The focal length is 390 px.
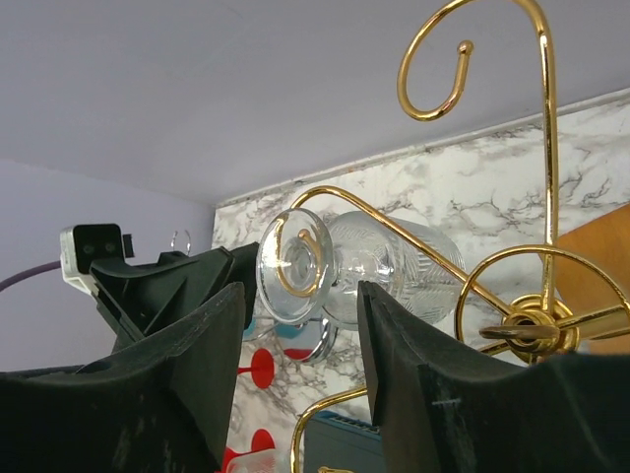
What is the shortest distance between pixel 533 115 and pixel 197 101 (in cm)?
42.1

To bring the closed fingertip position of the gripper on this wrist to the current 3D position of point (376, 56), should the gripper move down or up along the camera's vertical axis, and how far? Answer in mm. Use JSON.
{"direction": "up", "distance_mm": 207}

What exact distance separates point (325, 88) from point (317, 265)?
0.340 metres

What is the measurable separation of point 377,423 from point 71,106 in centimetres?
61.0

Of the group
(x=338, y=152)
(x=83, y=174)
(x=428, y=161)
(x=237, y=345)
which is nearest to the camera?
(x=237, y=345)

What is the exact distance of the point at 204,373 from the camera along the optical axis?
0.308 ft

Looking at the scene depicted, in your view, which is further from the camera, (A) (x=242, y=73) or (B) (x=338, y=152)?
(B) (x=338, y=152)

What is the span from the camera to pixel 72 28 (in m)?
0.378

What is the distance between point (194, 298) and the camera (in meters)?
0.249

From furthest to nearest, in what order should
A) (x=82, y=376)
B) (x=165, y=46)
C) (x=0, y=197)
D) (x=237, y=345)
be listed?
(x=0, y=197)
(x=165, y=46)
(x=237, y=345)
(x=82, y=376)

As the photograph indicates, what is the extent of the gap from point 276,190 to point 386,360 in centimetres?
73.8

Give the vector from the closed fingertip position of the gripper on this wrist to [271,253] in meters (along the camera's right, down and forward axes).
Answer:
(-0.018, -0.012, 0.049)

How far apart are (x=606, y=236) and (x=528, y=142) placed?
0.145m

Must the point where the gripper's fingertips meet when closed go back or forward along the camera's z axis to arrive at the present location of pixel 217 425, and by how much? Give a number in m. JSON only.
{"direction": "back", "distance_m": 0.045}

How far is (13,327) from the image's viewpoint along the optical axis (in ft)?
2.406

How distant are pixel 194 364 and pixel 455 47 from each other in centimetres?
38.8

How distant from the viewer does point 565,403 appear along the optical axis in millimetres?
31

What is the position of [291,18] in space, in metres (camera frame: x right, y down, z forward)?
(-0.024, -0.202, 0.350)

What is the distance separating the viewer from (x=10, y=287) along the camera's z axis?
735 mm

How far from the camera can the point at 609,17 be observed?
0.314 metres

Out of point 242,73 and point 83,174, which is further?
point 83,174

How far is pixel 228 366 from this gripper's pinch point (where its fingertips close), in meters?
0.042

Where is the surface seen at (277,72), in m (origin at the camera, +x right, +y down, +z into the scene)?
(-0.046, -0.189, 0.435)

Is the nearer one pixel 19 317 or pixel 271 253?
pixel 271 253

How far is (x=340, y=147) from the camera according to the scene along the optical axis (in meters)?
0.624

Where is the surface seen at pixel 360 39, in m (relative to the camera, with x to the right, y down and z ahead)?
(0.041, -0.193, 0.372)

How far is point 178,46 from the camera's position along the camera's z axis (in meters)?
0.400
